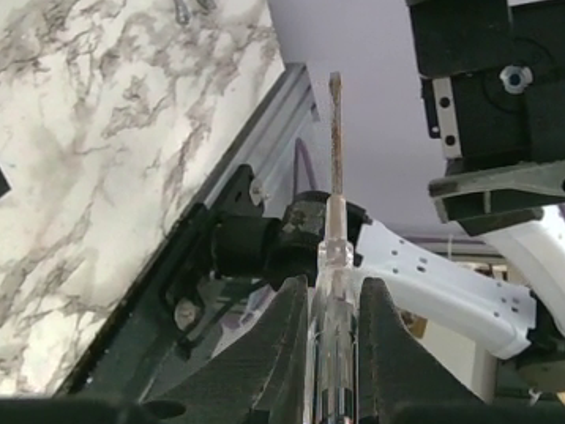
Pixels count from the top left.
- Distance of the spot at pixel (120, 33) from camera < 300 mm?
[A] Yes
[B] No
- [B] No
- For the log: distance between the spot at pixel (87, 260) and the spot at pixel (120, 33)?
[A] 178 mm
[B] 342 mm
[C] 93 mm
- [A] 178 mm
- Distance of the spot at pixel (379, 136) from camera < 400 mm?
[A] Yes
[B] No
- [B] No
- Who's closer to the camera, the spot at pixel (87, 260) or the spot at pixel (393, 200)?
[A] the spot at pixel (87, 260)
[B] the spot at pixel (393, 200)
- [A] the spot at pixel (87, 260)
- I need the actual distance from the spot at pixel (2, 169) to the spot at pixel (117, 49), not the on-screen one.
[A] 143 mm
[B] 72 mm
- [A] 143 mm
- Which is the far one, the spot at pixel (43, 46) or the spot at pixel (117, 49)?
[A] the spot at pixel (117, 49)
[B] the spot at pixel (43, 46)
- [A] the spot at pixel (117, 49)
- Estimate depth: the spot at pixel (2, 169).
[A] 873 mm
[B] 1873 mm
[C] 406 mm
[D] 4022 mm
- [C] 406 mm
- Please compute the straight-line distance between the spot at pixel (393, 200) and the spot at pixel (379, 136).
[A] 54 mm
[B] 117 mm
[C] 12 mm
[D] 25 mm
- [B] 117 mm
